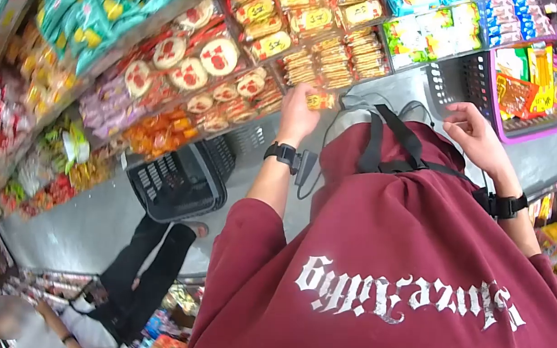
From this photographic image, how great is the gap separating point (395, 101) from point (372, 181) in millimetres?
1011

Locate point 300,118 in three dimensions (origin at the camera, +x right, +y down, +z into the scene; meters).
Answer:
(0.042, -0.109, 0.545)

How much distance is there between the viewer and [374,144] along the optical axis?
45.5 cm

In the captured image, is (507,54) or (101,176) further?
(101,176)

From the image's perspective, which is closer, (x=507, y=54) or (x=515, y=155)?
(x=507, y=54)

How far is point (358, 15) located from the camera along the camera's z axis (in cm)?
43.3

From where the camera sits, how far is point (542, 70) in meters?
0.645

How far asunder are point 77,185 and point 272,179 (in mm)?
1140

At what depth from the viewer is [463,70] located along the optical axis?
96.4 cm

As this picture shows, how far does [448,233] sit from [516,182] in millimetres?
182

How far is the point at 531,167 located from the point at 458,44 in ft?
3.606

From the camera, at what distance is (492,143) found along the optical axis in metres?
0.345

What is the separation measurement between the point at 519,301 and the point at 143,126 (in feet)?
3.269

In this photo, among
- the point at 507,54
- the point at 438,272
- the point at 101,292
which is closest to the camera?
the point at 438,272

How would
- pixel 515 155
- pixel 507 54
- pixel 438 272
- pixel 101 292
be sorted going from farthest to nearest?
pixel 515 155 → pixel 101 292 → pixel 507 54 → pixel 438 272

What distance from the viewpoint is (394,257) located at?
270mm

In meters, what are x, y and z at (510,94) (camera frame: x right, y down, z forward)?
(0.894, -0.296, 0.771)

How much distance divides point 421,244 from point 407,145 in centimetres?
22.7

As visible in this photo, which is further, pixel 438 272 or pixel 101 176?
pixel 101 176

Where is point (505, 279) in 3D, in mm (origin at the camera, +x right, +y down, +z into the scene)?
(246, 128, 217)

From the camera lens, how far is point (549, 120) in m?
0.688

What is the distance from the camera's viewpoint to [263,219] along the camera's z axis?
40.7cm

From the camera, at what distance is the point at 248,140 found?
155.9 cm
